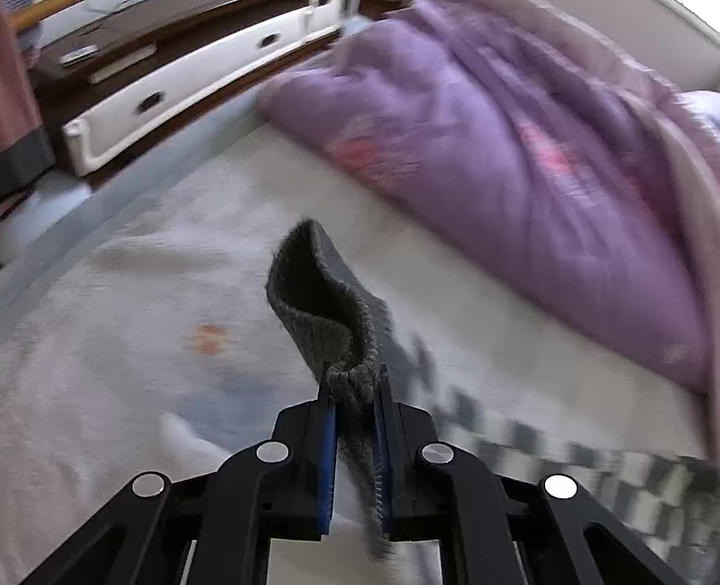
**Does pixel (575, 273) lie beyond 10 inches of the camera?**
Yep.

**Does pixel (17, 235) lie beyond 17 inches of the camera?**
Yep.

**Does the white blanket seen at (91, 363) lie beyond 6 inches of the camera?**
Yep.

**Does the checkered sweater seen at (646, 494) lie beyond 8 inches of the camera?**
Yep.

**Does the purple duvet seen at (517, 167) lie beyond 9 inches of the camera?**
Yep.

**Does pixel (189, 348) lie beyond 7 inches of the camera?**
Yep.

